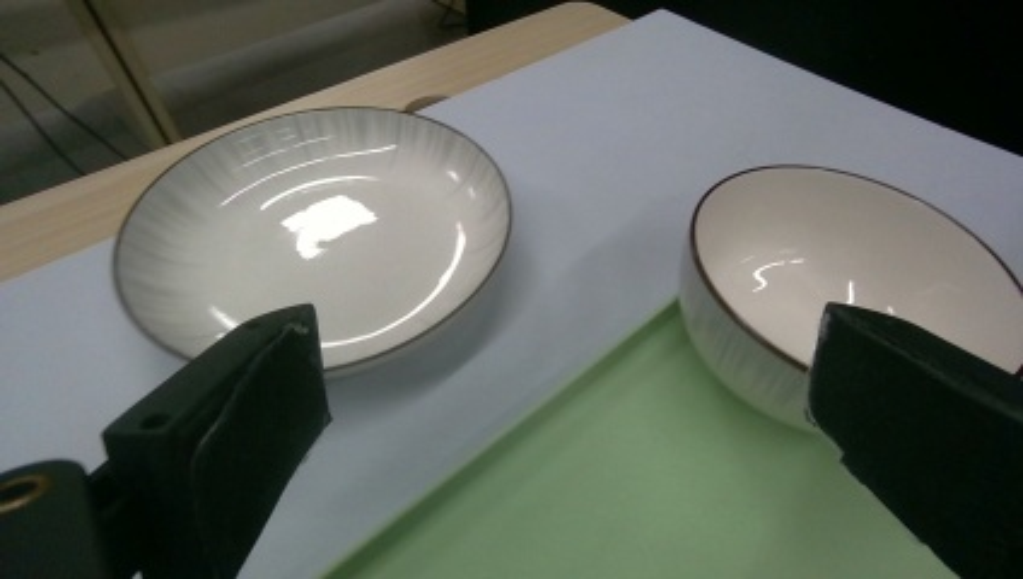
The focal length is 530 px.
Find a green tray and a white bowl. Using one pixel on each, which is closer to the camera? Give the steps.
Green tray: pixel (645, 483), depth ≈ 19.9 cm
White bowl: pixel (811, 237), depth ≈ 23.6 cm
Depths: 19.9 < 23.6
Closer to the camera: green tray
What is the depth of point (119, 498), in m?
0.056
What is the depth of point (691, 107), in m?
0.368
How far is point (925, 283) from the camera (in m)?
0.210
